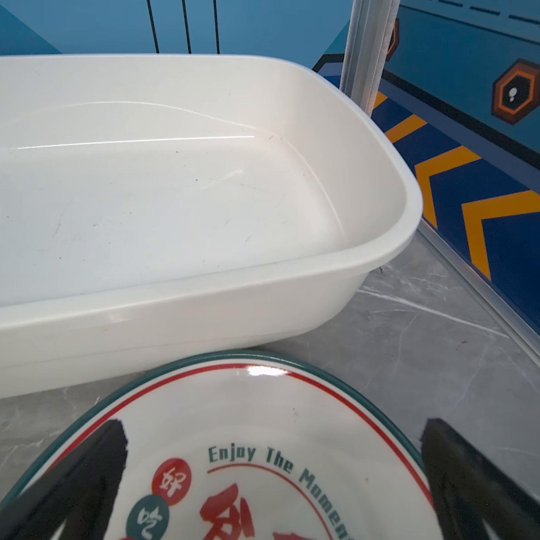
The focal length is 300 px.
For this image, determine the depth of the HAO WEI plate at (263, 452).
From the lens, the HAO WEI plate at (263, 452) is about 6.3 inches away.
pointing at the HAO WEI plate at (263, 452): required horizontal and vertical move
To line the gripper up with the HAO WEI plate at (263, 452), it should move 0.2 inches to the left and 2.7 inches down.
